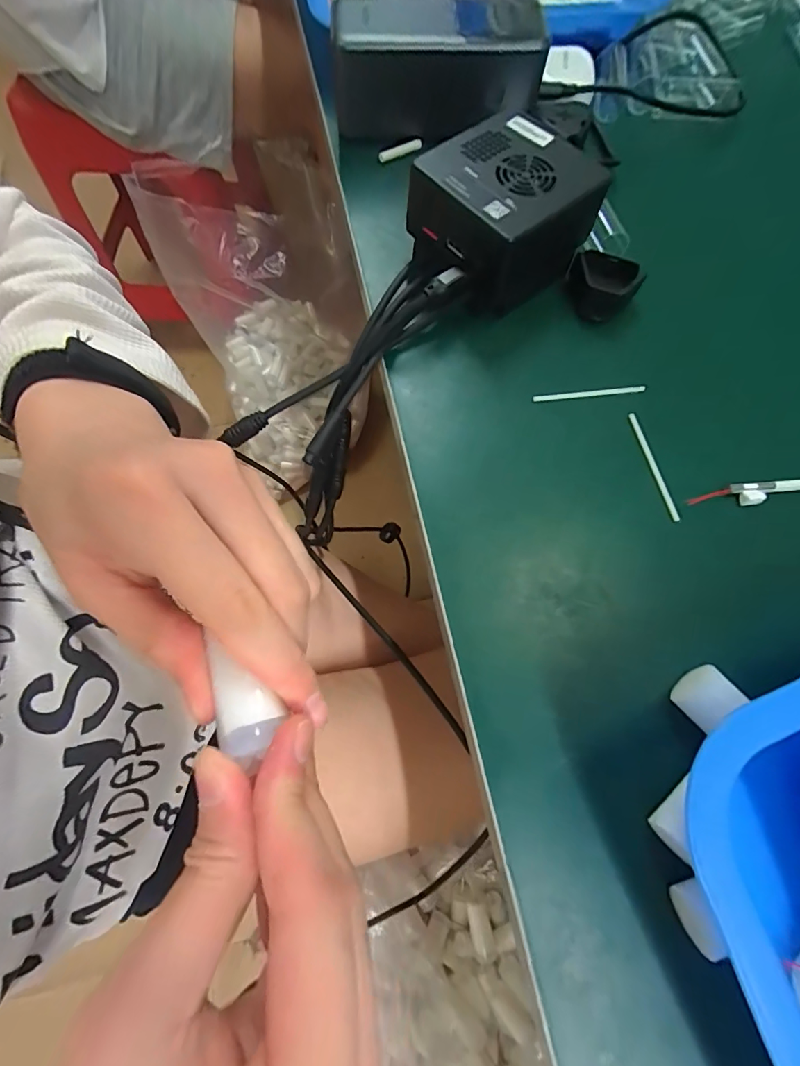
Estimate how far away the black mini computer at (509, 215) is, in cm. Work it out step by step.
Endpoints: (582, 149), (474, 310)
Real size ≈ 10.6 cm
Size in pixels = √((582 - 474)² + (310 - 149)²) = 194 px
Focal length ≈ 450 px
Distance from the camera = focal length × real size / size in pixels = 450 × 10.6 / 194 = 24.6 cm
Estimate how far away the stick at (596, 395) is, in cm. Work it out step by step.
Endpoints: (532, 400), (645, 388)
Real size ≈ 6.0 cm
Size in pixels = √((645 - 532)² + (400 - 388)²) = 114 px
Distance from the camera = focal length × real size / size in pixels = 450 × 6.0 / 114 = 23.7 cm
